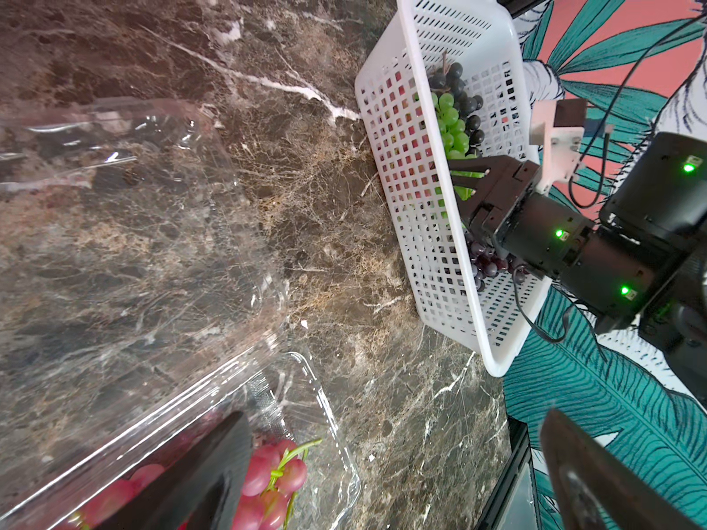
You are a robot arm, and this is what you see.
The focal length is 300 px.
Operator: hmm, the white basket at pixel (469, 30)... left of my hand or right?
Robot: right
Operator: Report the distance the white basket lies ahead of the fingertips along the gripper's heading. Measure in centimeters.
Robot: 35.6
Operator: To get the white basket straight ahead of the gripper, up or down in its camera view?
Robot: up
